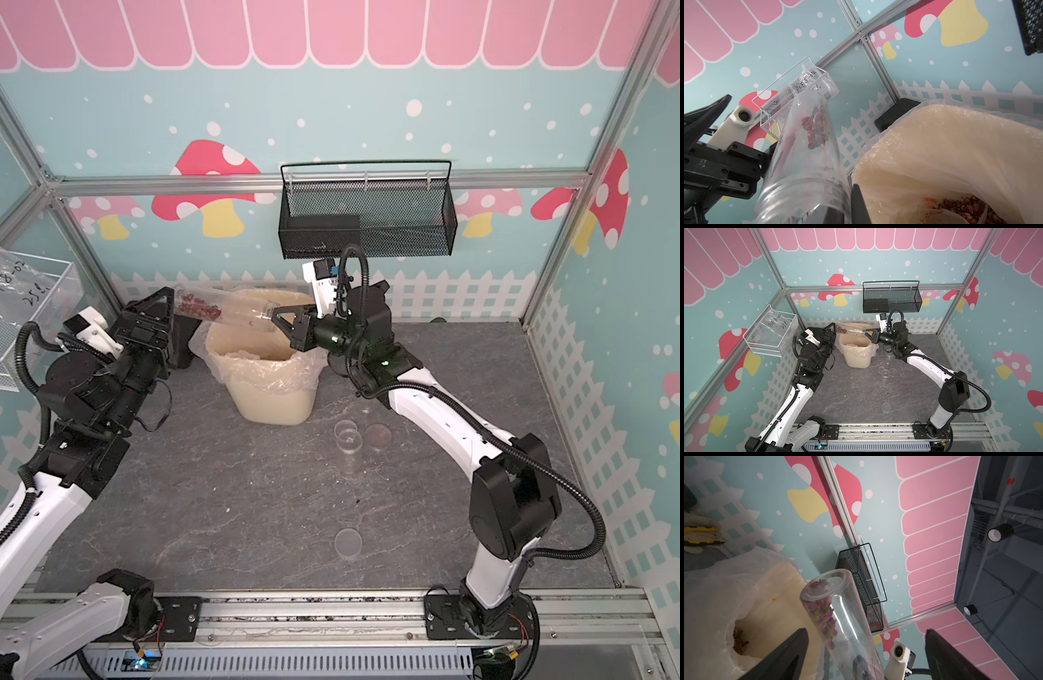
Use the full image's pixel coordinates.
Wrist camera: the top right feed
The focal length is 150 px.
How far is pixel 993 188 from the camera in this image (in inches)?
10.89

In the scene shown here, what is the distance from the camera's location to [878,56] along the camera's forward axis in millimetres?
682

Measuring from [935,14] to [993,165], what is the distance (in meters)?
0.35

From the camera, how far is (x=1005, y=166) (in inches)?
9.38

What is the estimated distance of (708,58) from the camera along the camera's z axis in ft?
1.40

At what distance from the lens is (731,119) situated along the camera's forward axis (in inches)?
9.28

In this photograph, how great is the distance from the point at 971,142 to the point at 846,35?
0.56 meters

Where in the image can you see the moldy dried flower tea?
(815, 126)

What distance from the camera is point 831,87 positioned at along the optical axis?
47.5 centimetres

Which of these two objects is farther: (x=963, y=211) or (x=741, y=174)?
(x=963, y=211)

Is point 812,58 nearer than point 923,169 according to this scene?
No

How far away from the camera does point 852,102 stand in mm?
694

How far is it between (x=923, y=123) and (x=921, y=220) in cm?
23.7

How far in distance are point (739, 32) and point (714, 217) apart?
650 millimetres

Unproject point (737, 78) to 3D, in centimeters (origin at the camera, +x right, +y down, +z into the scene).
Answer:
(-43.9, -10.9, 47.1)

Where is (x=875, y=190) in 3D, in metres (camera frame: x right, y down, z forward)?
(0.018, 0.122, 0.249)

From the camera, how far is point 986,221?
0.32 m

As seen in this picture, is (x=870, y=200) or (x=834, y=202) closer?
(x=834, y=202)
